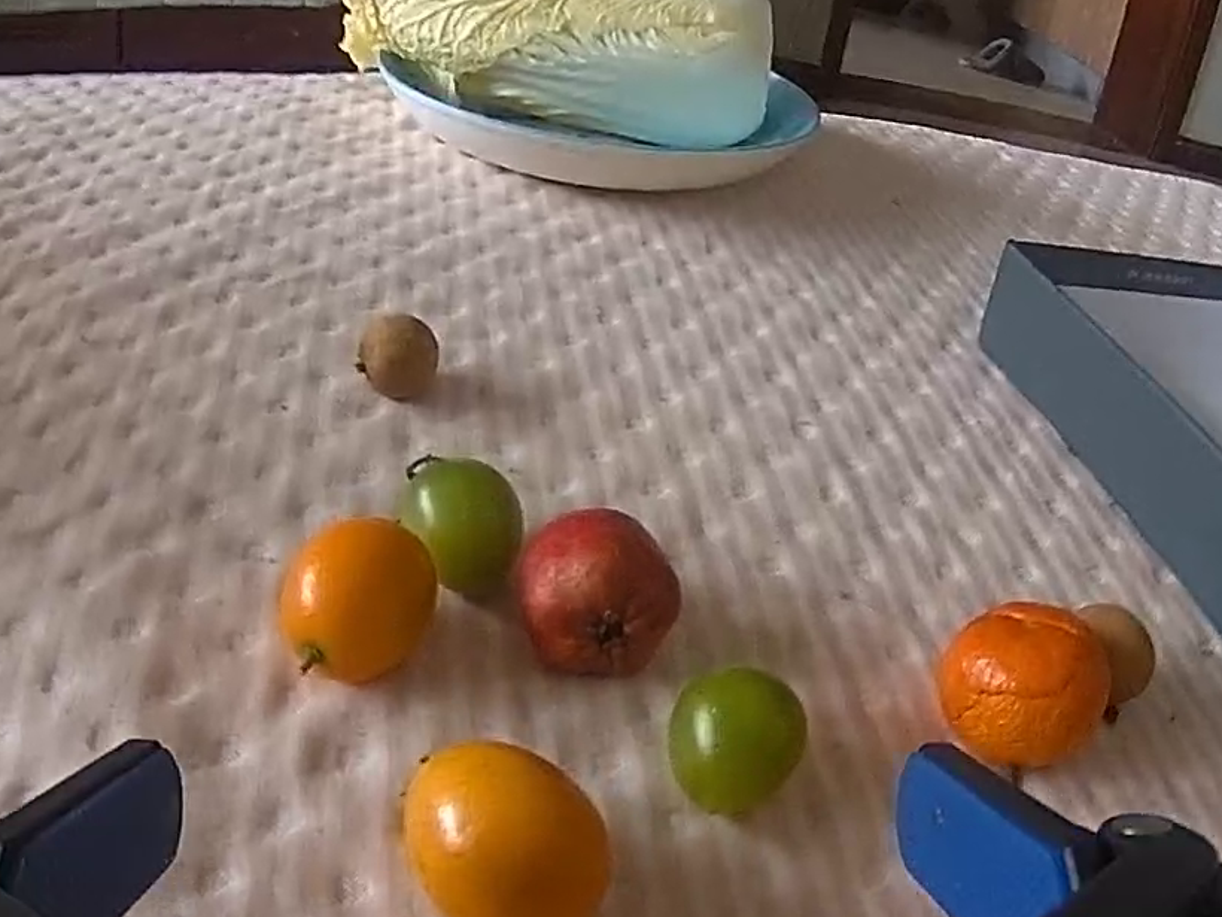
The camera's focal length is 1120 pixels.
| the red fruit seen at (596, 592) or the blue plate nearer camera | The red fruit |
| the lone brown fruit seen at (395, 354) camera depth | 12 in |
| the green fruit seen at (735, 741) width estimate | 1 in |
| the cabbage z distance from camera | 18 in |
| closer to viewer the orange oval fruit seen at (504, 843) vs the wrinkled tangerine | The orange oval fruit |
